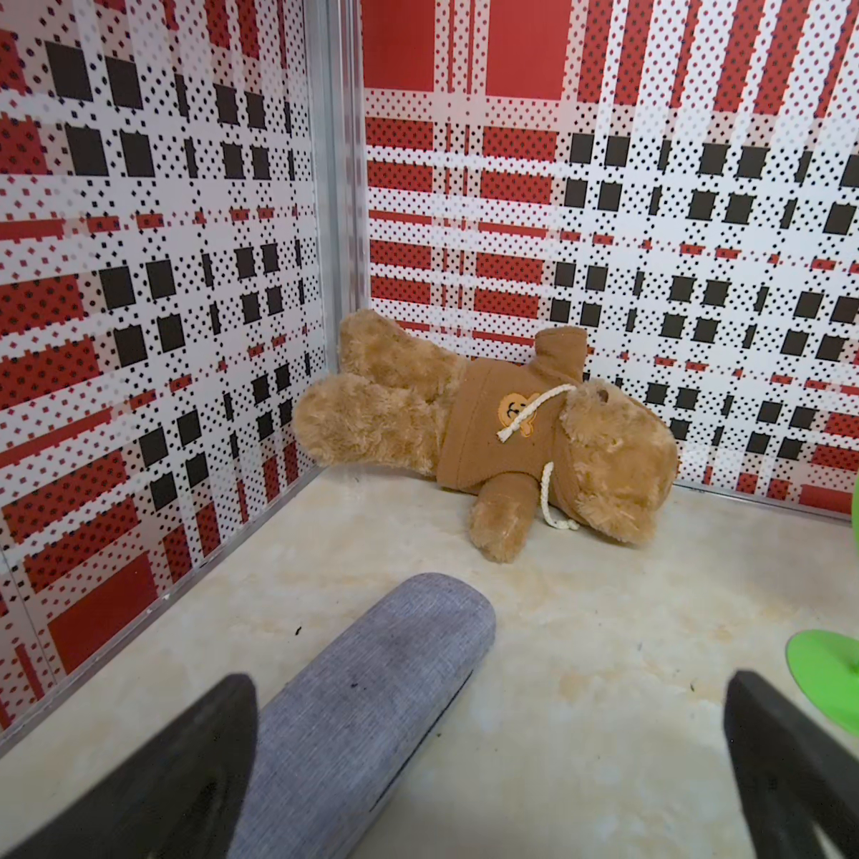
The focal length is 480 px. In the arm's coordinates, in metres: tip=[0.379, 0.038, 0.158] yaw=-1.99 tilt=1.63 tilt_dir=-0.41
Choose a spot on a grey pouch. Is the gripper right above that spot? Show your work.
Grey pouch: pixel (359, 714)
Where the gripper would land: below the picture
Gap right in the picture ≈ -0.047 m
Gap up in the picture ≈ 0.080 m
Picture right, in the arm's axes = (cos(yaw), sin(yaw)) = (cos(-1.99), sin(-1.99)) = (-0.407, -0.913)
Picture up, in the arm's axes = (-sin(yaw), cos(yaw)) = (0.913, -0.407)
Move = gap right · picture right + gap up · picture up = -0.047 · (-0.407, -0.913) + 0.080 · (0.913, -0.407) = (0.092, 0.010) m
Goal = tip + move = (0.379, 0.038) + (0.092, 0.010) = (0.471, 0.048) m
Distance to move = √(0.092² + 0.010²) = 0.093 m
Lined up (within 0.02 m)? 0.093 ≥ 0.02, so no
